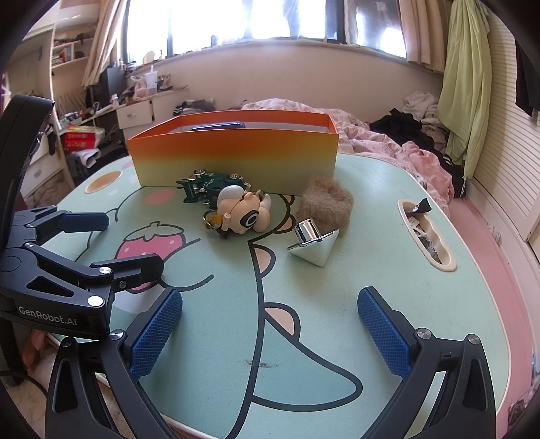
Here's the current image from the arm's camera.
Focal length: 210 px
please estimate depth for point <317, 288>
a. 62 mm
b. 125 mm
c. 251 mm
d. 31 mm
b
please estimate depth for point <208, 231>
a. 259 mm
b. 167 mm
b
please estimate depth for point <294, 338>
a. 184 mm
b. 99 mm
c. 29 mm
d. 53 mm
b
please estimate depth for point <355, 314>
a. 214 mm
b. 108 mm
b
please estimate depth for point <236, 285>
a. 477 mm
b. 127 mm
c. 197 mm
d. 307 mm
b
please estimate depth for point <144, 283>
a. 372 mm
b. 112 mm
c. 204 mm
b
